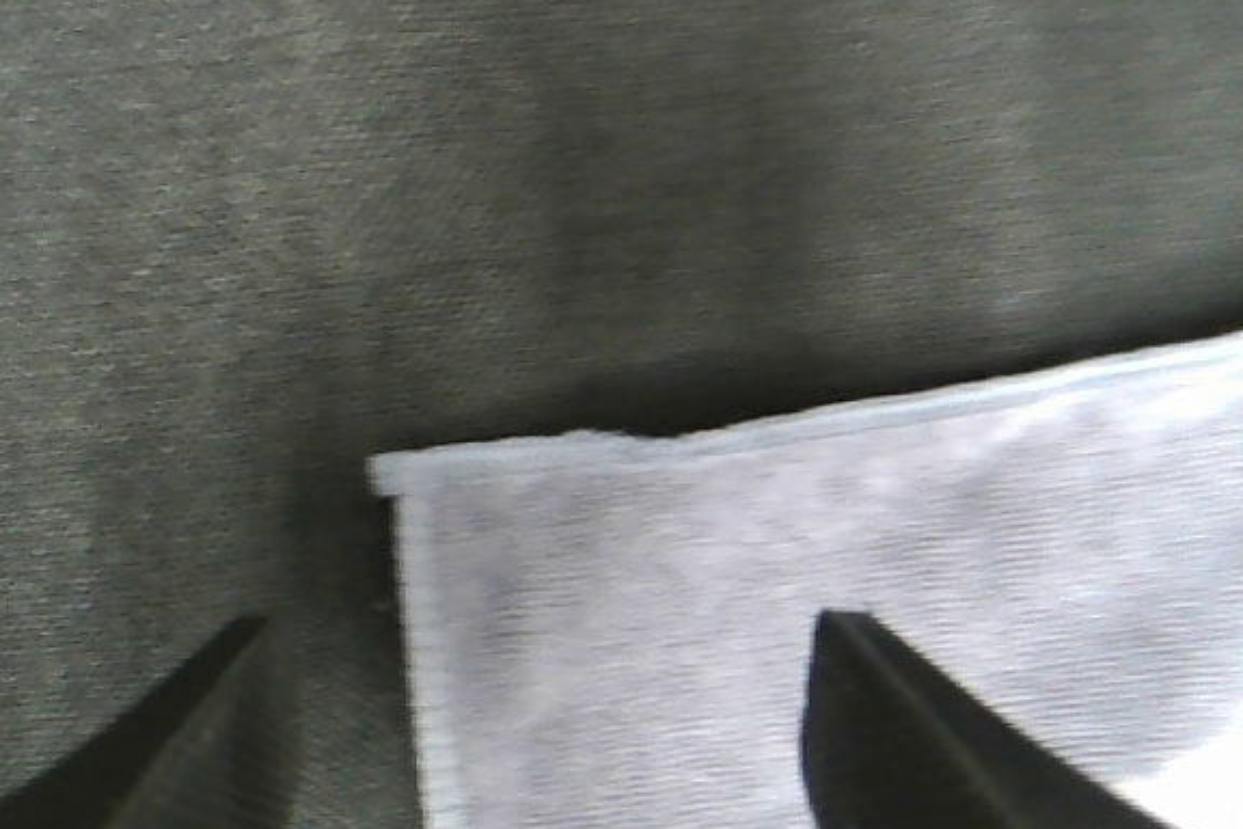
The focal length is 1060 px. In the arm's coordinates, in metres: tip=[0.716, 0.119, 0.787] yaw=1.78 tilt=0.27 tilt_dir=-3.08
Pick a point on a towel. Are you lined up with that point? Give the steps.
Towel: at (611, 592)
Spot straight below the gripper: (527, 567)
Error right in the image ~ 0.014 m
Error up in the image ~ -0.004 m
Image right, in the arm's axes = (cos(yaw), sin(yaw)) = (cos(1.78), sin(1.78)) = (-0.208, 0.978)
Image up, in the arm's axes = (-sin(yaw), cos(yaw)) = (-0.978, -0.208)
Move = error right * image right + error up * image up = 0.014 * (-0.208, 0.978) + (-0.004) * (-0.978, -0.208) = (0.001, 0.015) m
Goal = tip + move = (0.716, 0.119) + (0.001, 0.015) = (0.717, 0.134) m
Distance to move = sqrt(0.001**2 + 0.015**2) = 0.015 m
Lined up (within 0.02 m)? 0.015 < 0.02, so yes
